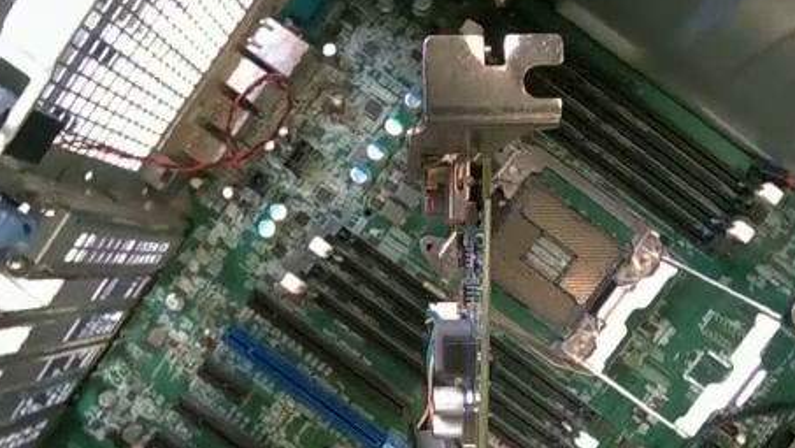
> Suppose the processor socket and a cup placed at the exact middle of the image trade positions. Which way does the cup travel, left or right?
Right
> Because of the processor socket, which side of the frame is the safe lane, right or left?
Left
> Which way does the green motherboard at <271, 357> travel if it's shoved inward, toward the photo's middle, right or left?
Right
